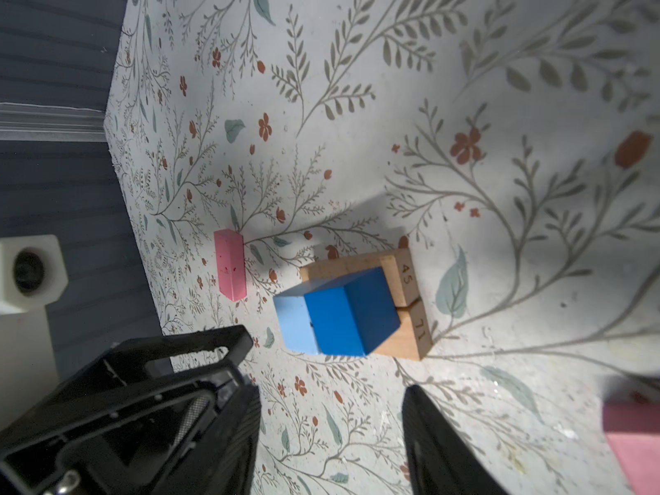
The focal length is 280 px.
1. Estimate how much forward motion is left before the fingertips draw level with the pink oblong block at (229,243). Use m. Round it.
0.16 metres in the pointing direction.
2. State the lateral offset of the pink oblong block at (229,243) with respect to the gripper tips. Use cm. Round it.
That's 9 centimetres to the left.
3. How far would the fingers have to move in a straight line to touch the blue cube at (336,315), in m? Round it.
0.04 metres away.
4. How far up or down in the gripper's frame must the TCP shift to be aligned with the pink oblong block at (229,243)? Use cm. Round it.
It's 3 centimetres down in the gripper's frame.
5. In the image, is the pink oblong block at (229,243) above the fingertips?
Yes.
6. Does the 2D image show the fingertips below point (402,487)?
No.
